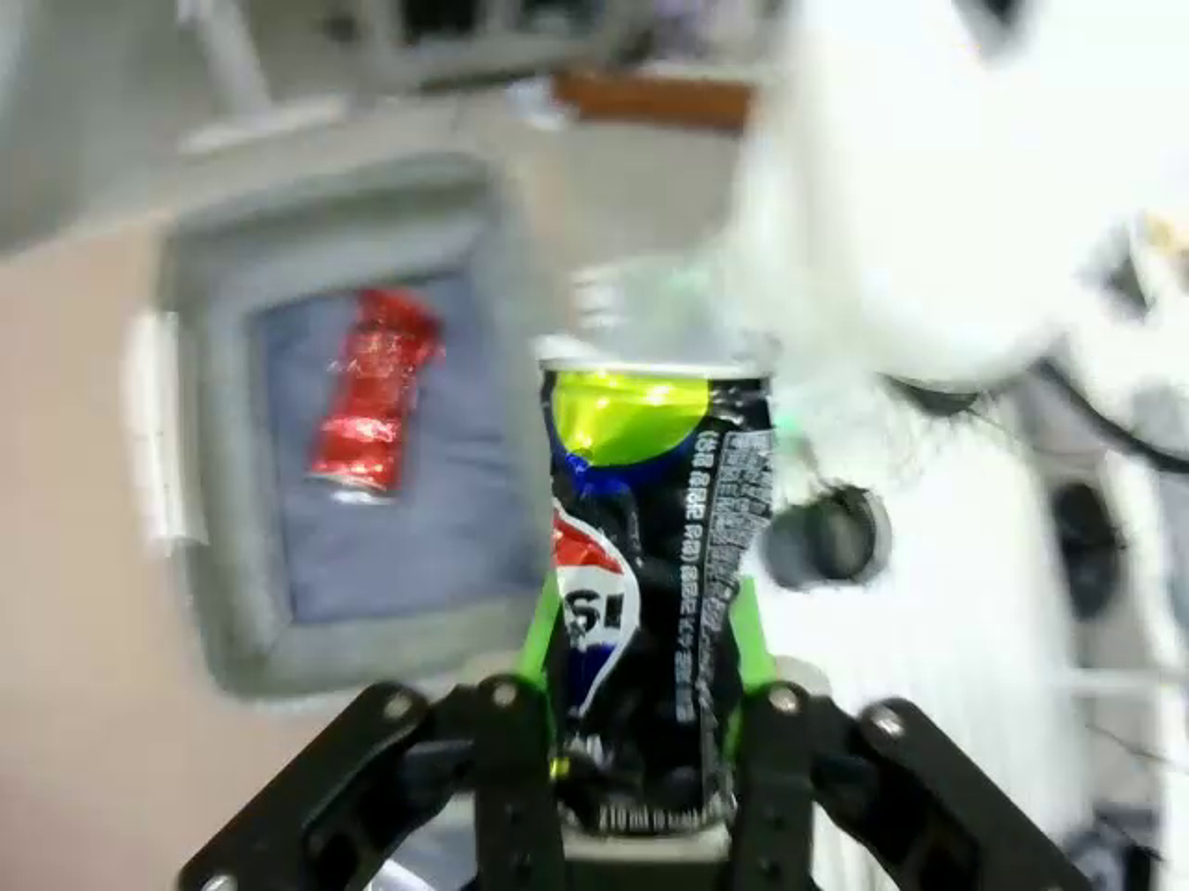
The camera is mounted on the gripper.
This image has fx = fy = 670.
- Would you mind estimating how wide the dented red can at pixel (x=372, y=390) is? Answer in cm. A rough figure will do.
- 5 cm
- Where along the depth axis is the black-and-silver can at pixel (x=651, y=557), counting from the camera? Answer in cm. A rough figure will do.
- 12 cm
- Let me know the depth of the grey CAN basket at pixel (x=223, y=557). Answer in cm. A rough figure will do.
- 35 cm
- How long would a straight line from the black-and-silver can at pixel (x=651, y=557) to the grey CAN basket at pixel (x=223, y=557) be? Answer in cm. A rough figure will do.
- 32 cm
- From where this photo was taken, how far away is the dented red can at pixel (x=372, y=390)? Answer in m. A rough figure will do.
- 0.38 m
